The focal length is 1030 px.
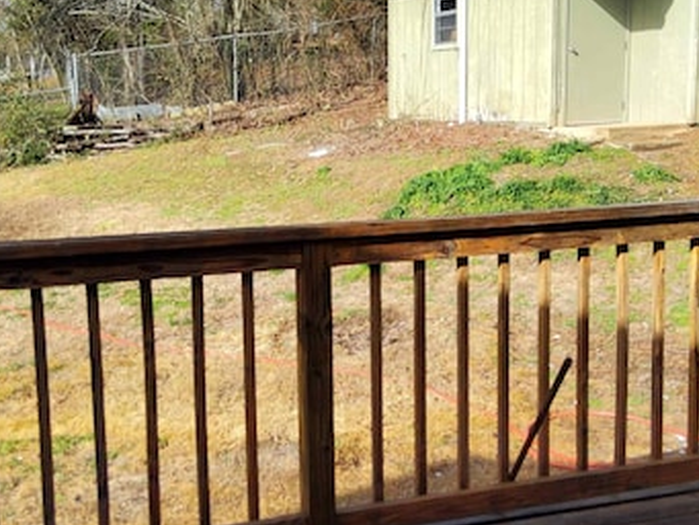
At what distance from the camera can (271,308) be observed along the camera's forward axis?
23.6ft

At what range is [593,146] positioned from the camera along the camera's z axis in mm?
10876

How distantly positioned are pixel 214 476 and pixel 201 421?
2150mm

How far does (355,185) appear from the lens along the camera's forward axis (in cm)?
1073

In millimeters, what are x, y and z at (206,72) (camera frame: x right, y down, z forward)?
(-2338, -3086, 16736)

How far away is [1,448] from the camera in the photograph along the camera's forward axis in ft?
16.4

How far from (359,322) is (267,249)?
4207mm

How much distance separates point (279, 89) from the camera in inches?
670

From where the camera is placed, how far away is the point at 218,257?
8.41ft

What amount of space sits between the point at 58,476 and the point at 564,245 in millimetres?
2820

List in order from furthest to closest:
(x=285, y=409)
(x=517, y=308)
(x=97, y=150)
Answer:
(x=97, y=150), (x=517, y=308), (x=285, y=409)

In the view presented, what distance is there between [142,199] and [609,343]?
21.8 ft

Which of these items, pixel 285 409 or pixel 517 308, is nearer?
pixel 285 409

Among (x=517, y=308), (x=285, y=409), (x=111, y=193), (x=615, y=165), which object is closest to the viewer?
(x=285, y=409)

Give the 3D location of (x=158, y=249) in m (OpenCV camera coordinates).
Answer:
(-0.46, -0.03, 2.49)

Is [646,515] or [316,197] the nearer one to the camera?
[646,515]

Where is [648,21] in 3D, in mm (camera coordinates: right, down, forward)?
(3720, -2995, 12873)

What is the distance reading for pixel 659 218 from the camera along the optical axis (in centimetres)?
300

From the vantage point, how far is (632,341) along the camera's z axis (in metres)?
6.17

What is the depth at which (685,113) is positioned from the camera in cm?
1231

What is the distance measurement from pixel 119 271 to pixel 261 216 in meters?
7.62

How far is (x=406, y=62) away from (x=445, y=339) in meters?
9.82

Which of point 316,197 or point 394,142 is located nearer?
point 316,197
